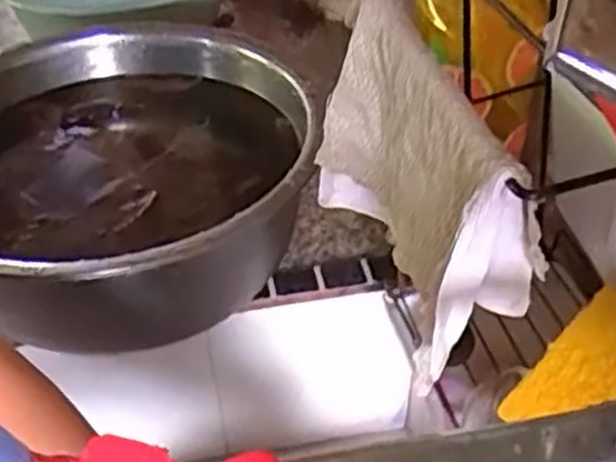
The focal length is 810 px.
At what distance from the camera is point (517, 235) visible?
1.138 feet

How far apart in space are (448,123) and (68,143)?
438 millimetres

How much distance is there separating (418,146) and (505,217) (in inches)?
3.05

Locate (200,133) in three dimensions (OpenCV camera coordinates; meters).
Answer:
(-0.095, -0.085, 0.718)

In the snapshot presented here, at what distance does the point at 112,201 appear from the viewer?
0.64 m

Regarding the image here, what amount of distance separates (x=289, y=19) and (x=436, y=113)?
69.4 cm

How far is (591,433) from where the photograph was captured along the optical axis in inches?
10.54

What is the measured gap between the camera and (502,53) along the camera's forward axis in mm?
600

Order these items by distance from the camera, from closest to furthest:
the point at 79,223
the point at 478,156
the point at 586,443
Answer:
the point at 586,443 < the point at 478,156 < the point at 79,223

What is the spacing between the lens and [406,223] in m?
0.43

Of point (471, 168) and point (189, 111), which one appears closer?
point (471, 168)

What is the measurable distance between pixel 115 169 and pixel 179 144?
64 mm

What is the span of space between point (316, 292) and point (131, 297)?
175 mm

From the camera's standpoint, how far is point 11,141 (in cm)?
68.3

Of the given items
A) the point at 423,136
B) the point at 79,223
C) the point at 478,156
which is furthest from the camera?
the point at 79,223

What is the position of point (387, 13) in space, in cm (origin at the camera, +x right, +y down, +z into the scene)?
(4.1, -11.1, 42.3)

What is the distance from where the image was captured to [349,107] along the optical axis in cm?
46.7

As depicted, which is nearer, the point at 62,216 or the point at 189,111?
the point at 62,216

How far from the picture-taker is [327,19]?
3.336 ft

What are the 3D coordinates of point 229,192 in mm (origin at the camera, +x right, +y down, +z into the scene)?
(-63, -30, 651)

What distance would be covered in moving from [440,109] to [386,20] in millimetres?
79

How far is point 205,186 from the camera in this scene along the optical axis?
2.190ft

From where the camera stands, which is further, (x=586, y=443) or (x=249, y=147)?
(x=249, y=147)
